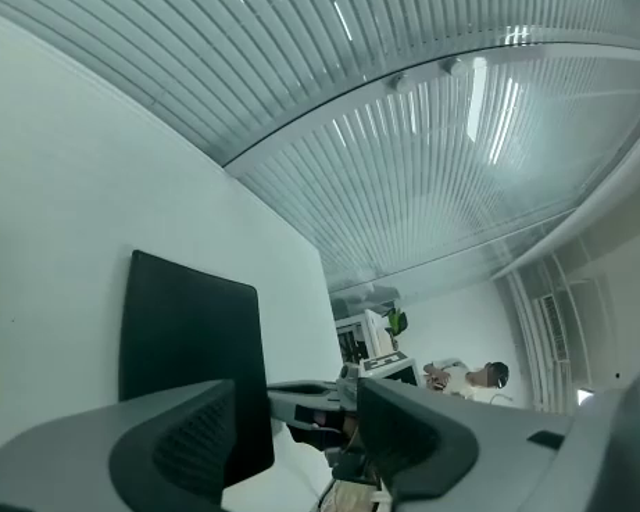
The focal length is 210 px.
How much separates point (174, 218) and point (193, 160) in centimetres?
13.2

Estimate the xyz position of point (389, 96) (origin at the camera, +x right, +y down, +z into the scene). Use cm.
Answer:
(13.0, -29.2, 33.6)

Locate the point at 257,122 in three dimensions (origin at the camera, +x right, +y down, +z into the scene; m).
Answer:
(-0.104, -0.238, 0.334)

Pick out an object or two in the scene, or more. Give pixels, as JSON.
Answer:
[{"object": "notebook", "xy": [192, 343]}]

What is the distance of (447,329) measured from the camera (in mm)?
2983

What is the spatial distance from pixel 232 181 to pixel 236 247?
152 mm

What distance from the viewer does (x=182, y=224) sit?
9.81 inches

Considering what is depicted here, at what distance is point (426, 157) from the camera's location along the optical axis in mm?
504

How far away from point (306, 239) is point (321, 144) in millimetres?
336

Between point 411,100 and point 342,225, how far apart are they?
42.0 centimetres

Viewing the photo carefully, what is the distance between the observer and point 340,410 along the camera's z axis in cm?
19.1

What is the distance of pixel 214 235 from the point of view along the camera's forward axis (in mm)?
302

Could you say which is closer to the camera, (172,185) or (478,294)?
(172,185)

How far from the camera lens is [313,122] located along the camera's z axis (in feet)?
1.12

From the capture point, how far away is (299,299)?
1.623 feet

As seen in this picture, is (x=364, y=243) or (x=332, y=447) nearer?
(x=332, y=447)

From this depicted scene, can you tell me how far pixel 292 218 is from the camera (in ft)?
1.95

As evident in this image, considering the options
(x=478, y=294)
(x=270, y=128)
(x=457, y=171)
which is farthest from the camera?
(x=478, y=294)
